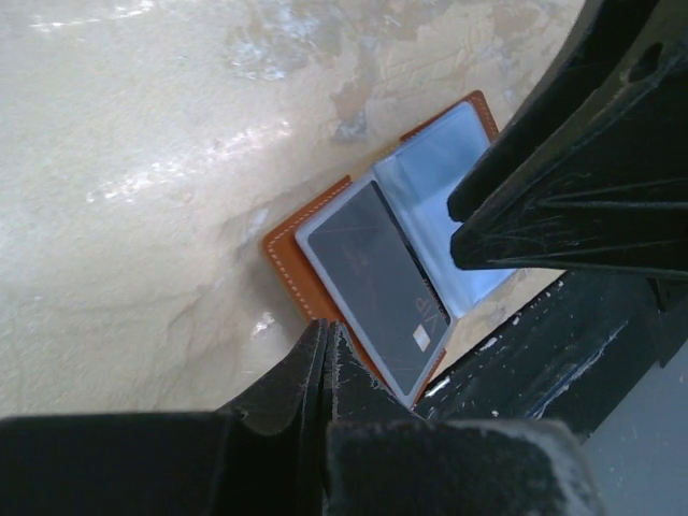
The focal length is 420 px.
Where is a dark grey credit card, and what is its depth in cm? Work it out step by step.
Pixel: (363, 255)
Edge pixels: (336, 209), (427, 361)
Size in the image = √((427 − 336)² + (361 − 209)²) = 177 px
True size ≈ 8.1 cm
Depth = focal length × true size ÷ size in the image = 420 × 8.1 ÷ 177 = 19.2 cm
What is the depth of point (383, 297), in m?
0.180
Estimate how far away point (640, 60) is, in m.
0.101
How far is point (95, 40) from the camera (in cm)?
15.0
